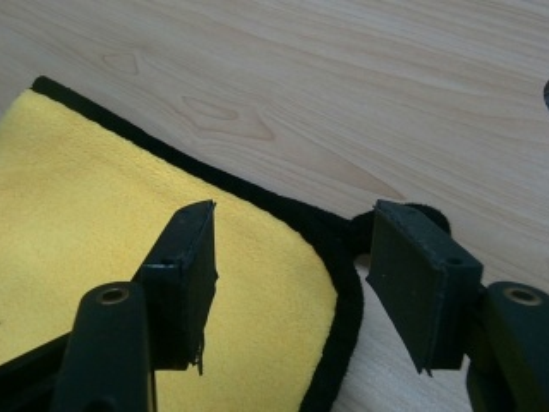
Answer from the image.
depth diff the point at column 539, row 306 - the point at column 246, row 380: -73 mm
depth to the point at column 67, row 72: 229 mm
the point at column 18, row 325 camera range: 154 mm
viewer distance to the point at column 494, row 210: 173 mm
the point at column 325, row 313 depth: 145 mm
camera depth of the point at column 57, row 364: 61 mm
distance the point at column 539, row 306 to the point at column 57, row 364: 82 mm
